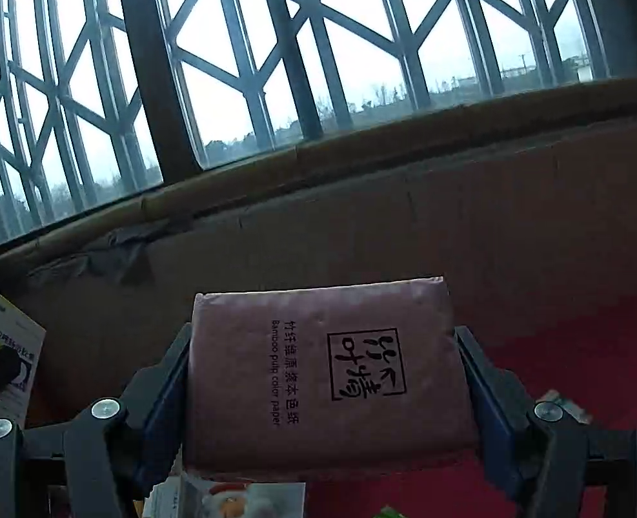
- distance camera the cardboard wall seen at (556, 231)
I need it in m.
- 0.449 m
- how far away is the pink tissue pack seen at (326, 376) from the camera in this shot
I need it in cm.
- 9.2 cm
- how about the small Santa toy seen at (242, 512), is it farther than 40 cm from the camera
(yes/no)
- No
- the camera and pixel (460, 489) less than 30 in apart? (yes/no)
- Yes
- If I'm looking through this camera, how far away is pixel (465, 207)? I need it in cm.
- 44.6 cm
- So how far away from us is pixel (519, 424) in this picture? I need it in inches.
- 2.7 in
